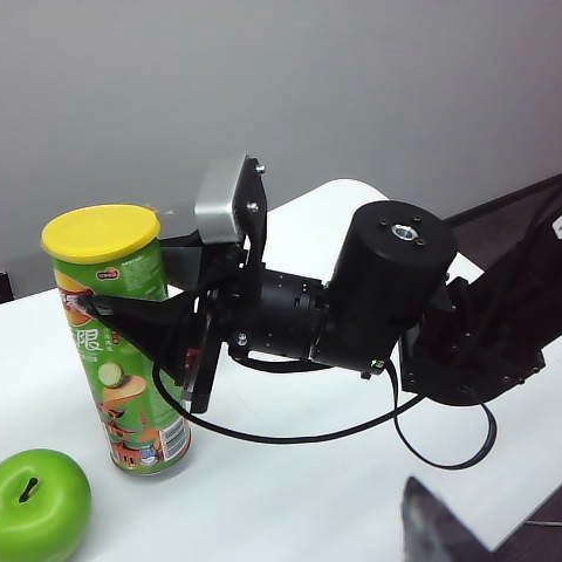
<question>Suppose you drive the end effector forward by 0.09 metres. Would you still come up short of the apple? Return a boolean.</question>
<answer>True</answer>
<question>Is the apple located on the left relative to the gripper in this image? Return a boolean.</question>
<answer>True</answer>
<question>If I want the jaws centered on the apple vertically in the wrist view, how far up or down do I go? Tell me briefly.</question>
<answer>0.221 metres down in the tool frame.</answer>
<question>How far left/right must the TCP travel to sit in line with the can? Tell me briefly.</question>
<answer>Approximately 0.071 metres left.</answer>
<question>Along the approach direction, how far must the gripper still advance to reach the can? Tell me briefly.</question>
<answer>Approx. 0.212 metres.</answer>
